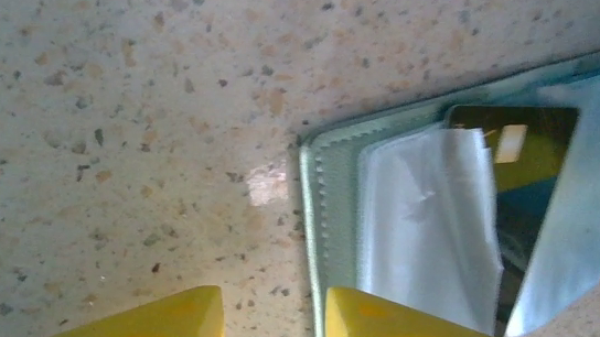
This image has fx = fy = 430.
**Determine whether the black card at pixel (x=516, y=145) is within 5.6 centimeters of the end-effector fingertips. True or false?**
False

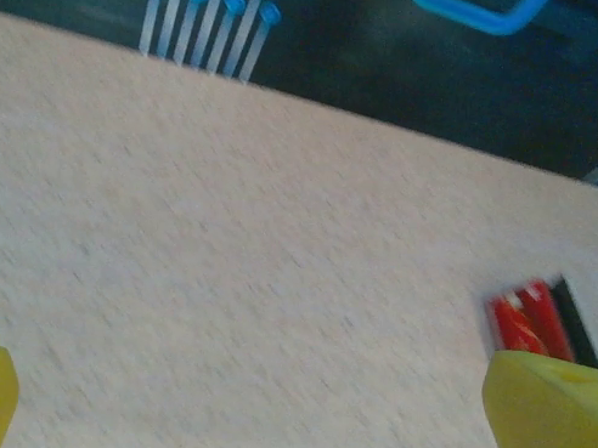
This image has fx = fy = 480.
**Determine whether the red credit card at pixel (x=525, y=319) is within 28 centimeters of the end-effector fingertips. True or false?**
False

